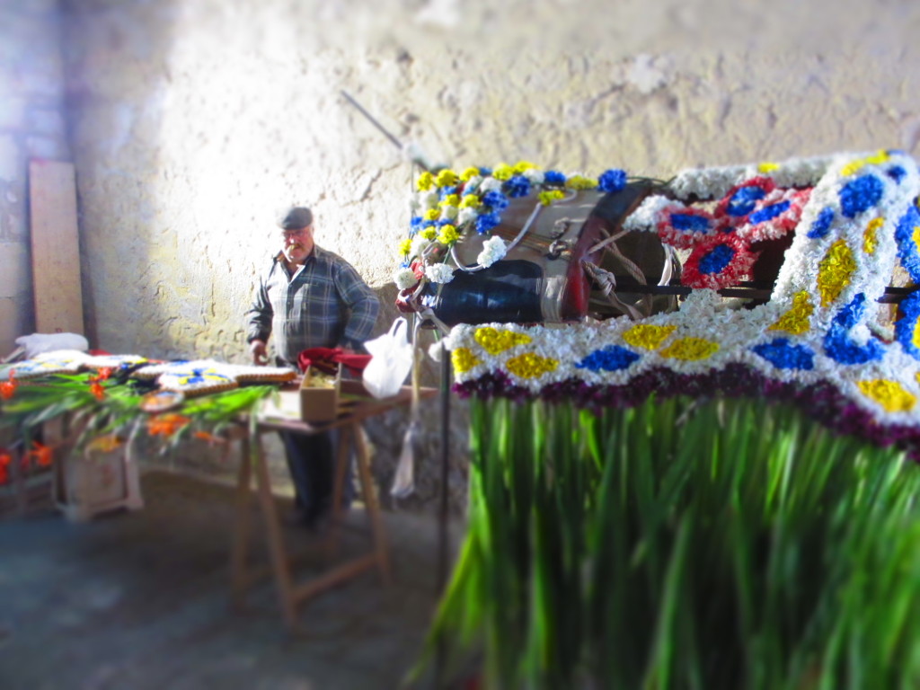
Find the depth of the spot at pixel [625, 443].
1: 5.05 m
2: 3.19 m
3: 2.02 m
Answer: 1
Tell me the distance between the camera and the dark trousers at [314, 471].
1: 7.43 m
2: 4.81 m
Answer: 2
What's the distance to the wooden crate at [97, 482] from the camera position?
1: 3.29 m
2: 4.84 m
3: 10.49 m
4: 7.13 m
Answer: 2
Distance, the wooden crate at [97, 482] to the spot at pixel [323, 385]?
1: 0.67 m
2: 1.22 m
3: 2.24 m
Answer: 2
Checking: how far is the spot at pixel [323, 385] from my camera right now?
1: 2.63 m
2: 9.24 m
3: 4.93 m
Answer: 3
What is the depth value of the spot at pixel [143, 168]?
1: 7.77 m
2: 5.30 m
Answer: 2
